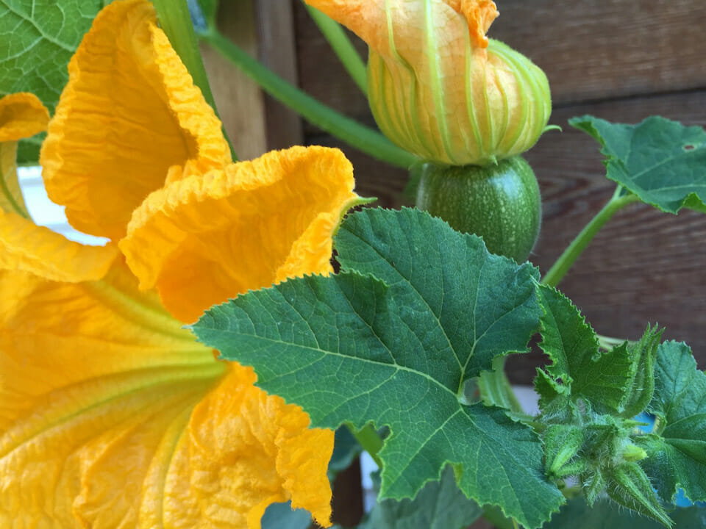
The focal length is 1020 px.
need width of the green stem at pixel (311, 106)
(in inches)
=> 0.3 inches
How much jaw opening does the leaf stalk at pixel (587, 236) require? (in inches)
=> 0.2 inches
What's the range from the camera to the leaf stalk at pixel (587, 236)?
A: 6.1 inches B: 21.7 inches C: 14.2 inches D: 9.3 inches
=> C
For this image, determine the depth of the ruffled yellow petal at pixel (239, 226).
A: 6.2 inches B: 33.1 inches C: 19.0 inches D: 10.8 inches
=> D
